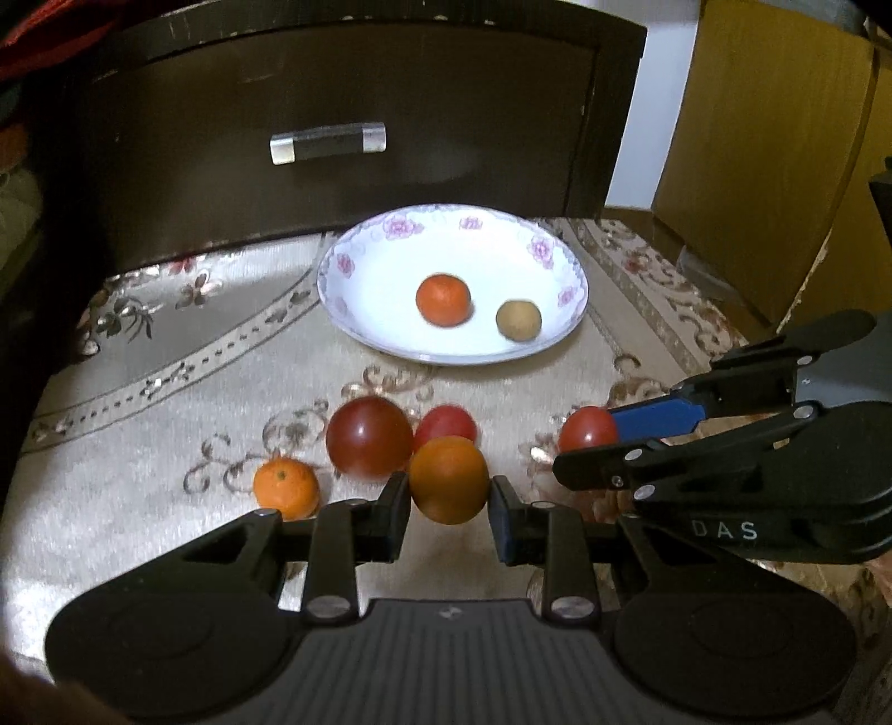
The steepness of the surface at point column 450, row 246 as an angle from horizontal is 19 deg.
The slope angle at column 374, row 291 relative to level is 12 deg.
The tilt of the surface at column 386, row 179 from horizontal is 89 deg.
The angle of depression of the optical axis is 47 deg.
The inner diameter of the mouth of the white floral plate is 17.4 centimeters.
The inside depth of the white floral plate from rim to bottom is 2.8 centimeters.
